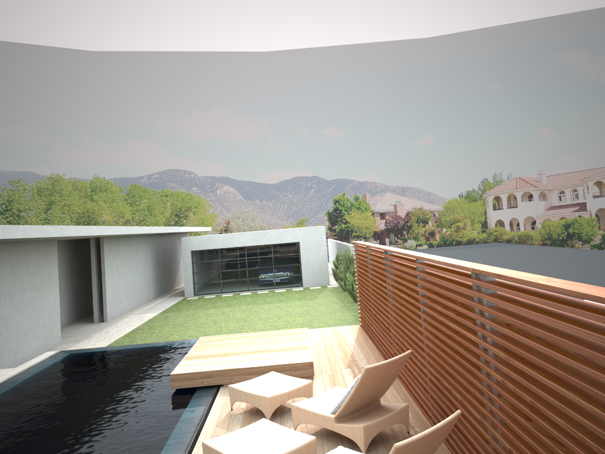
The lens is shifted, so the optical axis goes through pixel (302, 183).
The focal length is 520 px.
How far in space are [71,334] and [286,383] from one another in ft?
40.4

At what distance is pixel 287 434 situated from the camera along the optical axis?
4.73 meters

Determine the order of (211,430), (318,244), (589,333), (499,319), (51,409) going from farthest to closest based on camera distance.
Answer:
(318,244) → (51,409) → (211,430) → (499,319) → (589,333)

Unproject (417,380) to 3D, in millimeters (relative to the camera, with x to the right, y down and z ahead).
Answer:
(1310, 2253, 5950)

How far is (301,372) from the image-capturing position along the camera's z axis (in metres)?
7.31

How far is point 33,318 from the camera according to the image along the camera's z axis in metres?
13.2

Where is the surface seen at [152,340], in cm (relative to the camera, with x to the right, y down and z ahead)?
(-410, 429, 1423)

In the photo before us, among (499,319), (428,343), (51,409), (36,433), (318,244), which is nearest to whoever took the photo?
(499,319)

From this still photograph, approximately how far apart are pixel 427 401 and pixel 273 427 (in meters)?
1.70

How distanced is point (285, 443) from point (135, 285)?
61.6 ft

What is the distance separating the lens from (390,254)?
7.24m

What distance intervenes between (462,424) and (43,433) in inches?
186

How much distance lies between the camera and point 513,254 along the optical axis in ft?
127

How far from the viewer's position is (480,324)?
150 inches

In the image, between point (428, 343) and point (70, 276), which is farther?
point (70, 276)

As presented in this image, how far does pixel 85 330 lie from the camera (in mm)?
16916

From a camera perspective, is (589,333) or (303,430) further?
(303,430)

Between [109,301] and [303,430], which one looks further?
[109,301]

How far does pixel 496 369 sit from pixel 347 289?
16.6 metres

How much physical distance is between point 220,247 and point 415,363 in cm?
1923

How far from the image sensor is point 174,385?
7.25 metres

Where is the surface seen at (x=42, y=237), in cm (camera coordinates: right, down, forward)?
(-540, 113, 1087)

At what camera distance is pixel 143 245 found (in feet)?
77.1
